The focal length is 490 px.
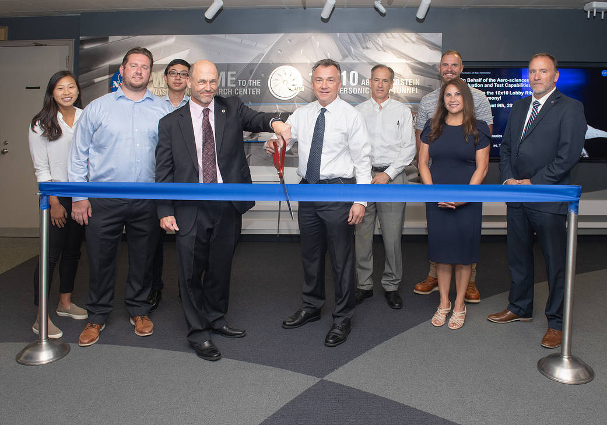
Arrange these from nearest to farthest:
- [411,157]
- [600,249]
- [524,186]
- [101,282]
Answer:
[524,186], [101,282], [411,157], [600,249]

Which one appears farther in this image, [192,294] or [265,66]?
[265,66]

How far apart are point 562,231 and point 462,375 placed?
110cm

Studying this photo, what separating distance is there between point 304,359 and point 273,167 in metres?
3.59

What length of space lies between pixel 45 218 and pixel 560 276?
296cm

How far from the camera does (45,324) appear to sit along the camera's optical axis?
2742mm

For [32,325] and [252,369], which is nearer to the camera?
[252,369]

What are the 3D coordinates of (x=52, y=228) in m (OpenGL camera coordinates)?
(-1.59, -0.10, -3.12)

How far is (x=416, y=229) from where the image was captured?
6.00 metres

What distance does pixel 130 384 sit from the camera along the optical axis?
8.00ft

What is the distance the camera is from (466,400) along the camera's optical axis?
2.29m

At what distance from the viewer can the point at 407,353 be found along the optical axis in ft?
9.25

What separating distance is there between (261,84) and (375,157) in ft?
8.84

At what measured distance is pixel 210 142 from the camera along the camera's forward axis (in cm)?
279

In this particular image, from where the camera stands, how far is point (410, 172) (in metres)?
5.92

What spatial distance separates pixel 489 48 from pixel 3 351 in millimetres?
5841

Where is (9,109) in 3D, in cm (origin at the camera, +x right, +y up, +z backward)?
(-390, 136, -654)

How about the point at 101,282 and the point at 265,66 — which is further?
the point at 265,66

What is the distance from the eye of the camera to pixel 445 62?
400 cm

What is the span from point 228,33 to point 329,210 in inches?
157

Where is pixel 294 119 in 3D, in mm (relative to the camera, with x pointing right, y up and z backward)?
(-60, 596, -3145)

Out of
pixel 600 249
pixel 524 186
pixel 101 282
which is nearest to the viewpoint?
pixel 524 186

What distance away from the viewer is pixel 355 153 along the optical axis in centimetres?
306
